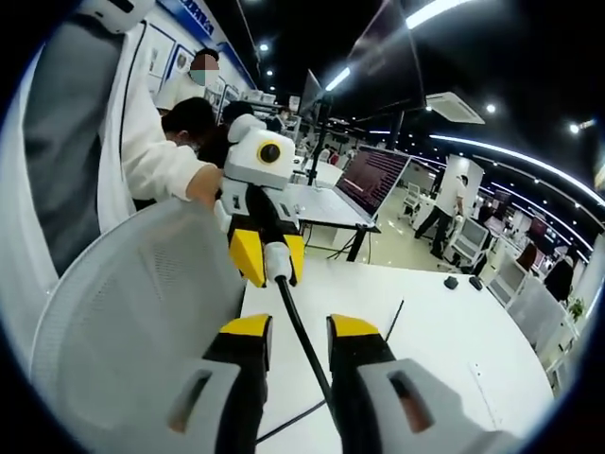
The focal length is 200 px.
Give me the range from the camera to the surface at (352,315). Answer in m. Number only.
0.429
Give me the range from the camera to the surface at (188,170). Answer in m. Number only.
0.245
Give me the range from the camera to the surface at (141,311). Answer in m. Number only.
0.162
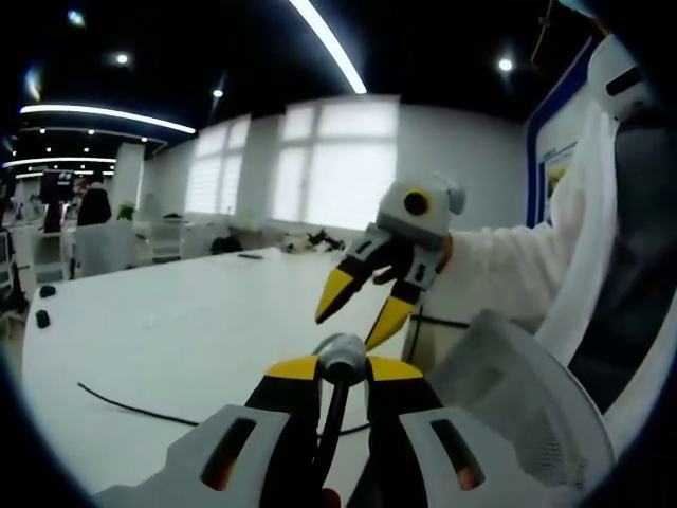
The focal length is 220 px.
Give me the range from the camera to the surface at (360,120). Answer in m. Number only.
2.232
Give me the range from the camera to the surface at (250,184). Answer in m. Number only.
2.797
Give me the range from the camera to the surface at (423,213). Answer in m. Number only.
0.204
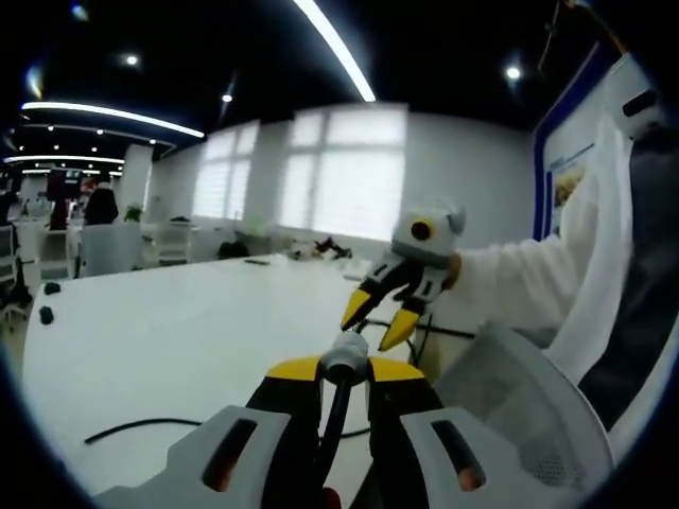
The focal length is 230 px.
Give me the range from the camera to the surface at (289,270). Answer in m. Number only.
1.329
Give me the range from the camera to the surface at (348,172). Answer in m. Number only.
2.420
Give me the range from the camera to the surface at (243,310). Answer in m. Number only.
0.671
